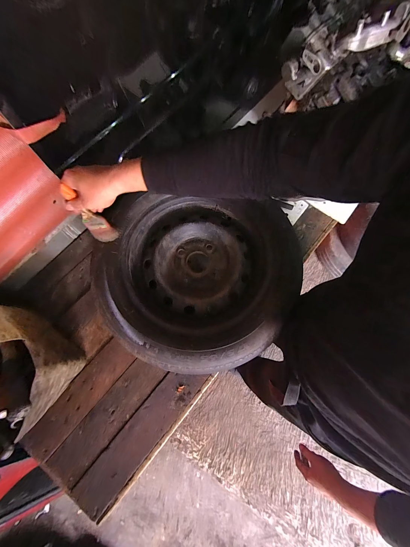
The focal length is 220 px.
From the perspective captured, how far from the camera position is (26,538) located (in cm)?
94.1

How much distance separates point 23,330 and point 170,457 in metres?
1.070

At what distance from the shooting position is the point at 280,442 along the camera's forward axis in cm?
113.0

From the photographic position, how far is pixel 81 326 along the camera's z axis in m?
0.662

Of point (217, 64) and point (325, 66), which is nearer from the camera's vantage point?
point (325, 66)

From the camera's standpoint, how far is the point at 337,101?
66.1 centimetres

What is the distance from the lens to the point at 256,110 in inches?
33.82

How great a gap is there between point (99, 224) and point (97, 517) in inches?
27.77

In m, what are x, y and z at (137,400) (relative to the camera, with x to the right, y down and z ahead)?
(-0.187, 0.351, 0.608)

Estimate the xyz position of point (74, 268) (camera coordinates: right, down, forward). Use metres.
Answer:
(-0.429, -0.018, 0.723)

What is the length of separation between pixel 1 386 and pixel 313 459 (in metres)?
0.697

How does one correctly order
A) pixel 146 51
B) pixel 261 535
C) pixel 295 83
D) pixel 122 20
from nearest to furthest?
pixel 295 83 < pixel 122 20 < pixel 146 51 < pixel 261 535

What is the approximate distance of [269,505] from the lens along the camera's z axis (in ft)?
3.426

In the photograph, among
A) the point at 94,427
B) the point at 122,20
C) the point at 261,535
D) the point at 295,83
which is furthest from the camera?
the point at 261,535

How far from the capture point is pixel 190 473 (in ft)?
3.784

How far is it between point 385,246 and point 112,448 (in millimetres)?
838

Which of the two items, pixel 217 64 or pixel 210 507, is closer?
pixel 217 64

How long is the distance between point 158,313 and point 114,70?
3.392 ft

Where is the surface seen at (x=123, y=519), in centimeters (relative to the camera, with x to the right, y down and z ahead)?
(-40.8, 122.7, 109.8)

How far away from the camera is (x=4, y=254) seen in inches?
20.98

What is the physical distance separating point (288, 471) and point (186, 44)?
1.921 meters

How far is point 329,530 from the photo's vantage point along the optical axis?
1025mm

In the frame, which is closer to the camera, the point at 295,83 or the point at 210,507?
the point at 295,83
